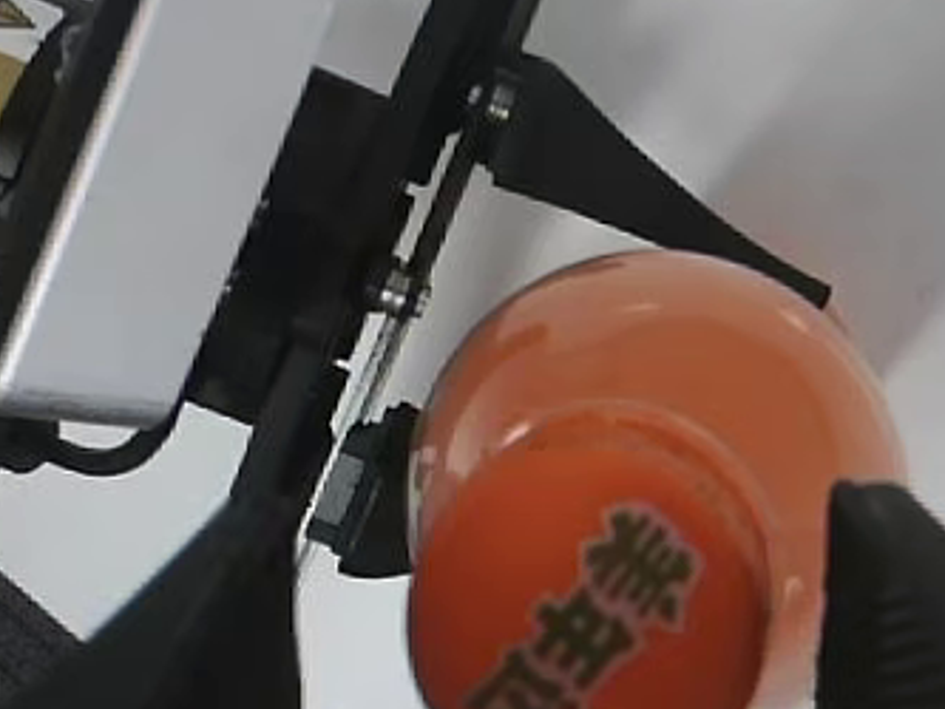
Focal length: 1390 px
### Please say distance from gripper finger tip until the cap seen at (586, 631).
0.015 meters

